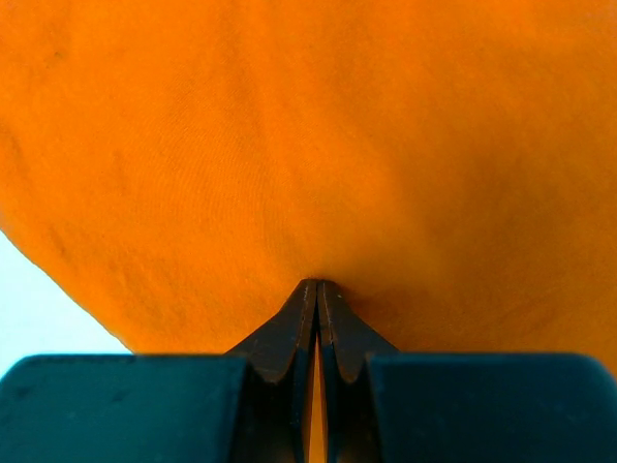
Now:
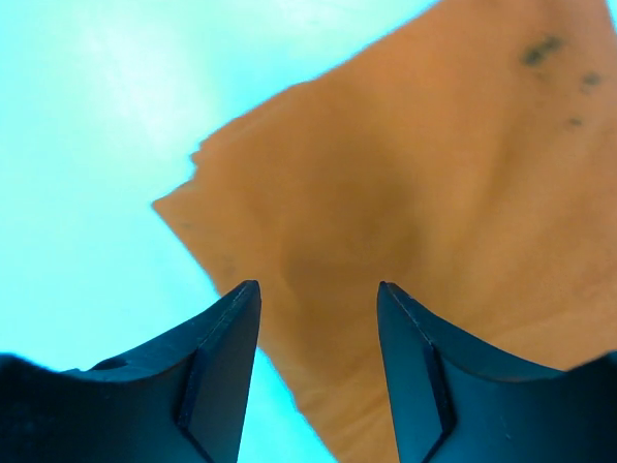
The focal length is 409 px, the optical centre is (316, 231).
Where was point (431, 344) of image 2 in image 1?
on the gripper
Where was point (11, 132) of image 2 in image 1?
out of view
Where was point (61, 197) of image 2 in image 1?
out of view
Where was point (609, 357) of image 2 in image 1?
on the gripper
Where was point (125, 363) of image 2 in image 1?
on the gripper
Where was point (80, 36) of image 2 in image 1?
out of view
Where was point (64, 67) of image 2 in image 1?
out of view
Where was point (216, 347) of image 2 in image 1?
on the gripper
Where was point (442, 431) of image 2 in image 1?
on the gripper
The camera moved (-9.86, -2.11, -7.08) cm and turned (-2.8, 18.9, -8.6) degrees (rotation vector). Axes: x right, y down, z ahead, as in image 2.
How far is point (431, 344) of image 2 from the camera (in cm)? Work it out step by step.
Match in image 1: it moves with the camera, so can't triangulate
Depth ≈ 8.4 cm
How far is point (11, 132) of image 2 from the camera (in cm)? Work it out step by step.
Match in image 1: out of view, so can't triangulate
Depth ≈ 18.5 cm
